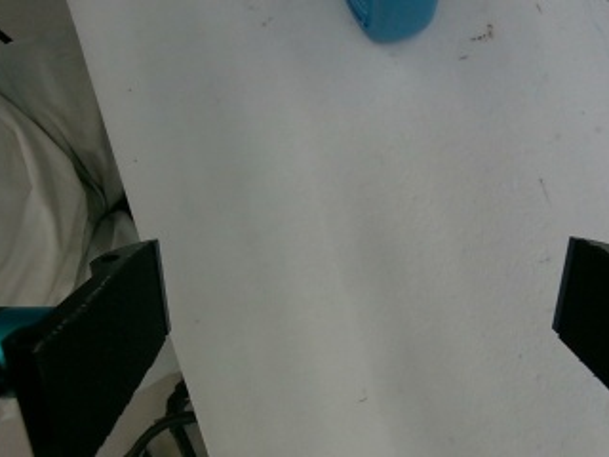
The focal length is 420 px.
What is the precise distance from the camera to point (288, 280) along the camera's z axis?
0.249 m

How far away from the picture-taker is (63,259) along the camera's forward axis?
0.380 metres

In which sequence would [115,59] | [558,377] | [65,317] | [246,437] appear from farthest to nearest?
1. [115,59]
2. [246,437]
3. [558,377]
4. [65,317]

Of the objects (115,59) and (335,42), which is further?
(115,59)

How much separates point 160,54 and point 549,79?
23.9 cm

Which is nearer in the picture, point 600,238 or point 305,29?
point 600,238

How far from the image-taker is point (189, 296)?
258 mm

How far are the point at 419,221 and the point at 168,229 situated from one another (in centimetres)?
15.4

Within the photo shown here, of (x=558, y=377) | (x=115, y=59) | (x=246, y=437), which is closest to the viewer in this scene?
(x=558, y=377)

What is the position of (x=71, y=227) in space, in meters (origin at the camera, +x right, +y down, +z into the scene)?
(-0.217, -0.001, 0.390)

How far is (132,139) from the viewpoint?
0.269 meters

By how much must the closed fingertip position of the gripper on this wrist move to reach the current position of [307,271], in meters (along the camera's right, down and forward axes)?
(-0.010, 0.019, 0.136)

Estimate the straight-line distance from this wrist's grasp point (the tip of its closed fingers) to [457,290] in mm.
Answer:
148

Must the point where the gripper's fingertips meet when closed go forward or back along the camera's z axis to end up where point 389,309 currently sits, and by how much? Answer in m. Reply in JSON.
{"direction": "forward", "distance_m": 0.128}

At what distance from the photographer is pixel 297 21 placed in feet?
0.846

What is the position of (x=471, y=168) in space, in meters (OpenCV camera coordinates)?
(0.097, -0.035, 0.237)

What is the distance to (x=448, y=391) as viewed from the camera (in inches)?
9.19

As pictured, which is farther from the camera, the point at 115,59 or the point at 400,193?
the point at 115,59

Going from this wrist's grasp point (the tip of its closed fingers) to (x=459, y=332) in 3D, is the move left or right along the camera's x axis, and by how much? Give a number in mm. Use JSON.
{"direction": "right", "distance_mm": 77}

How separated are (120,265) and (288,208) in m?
0.172

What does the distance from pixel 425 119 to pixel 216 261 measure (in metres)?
0.153

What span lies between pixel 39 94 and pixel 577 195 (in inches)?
18.13

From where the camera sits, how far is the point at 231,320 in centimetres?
25.3

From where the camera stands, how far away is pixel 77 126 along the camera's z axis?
0.414 meters

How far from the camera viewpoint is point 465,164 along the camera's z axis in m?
0.238

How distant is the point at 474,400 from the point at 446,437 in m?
0.026

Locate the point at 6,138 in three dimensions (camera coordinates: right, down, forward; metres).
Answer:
(-0.260, -0.079, 0.365)
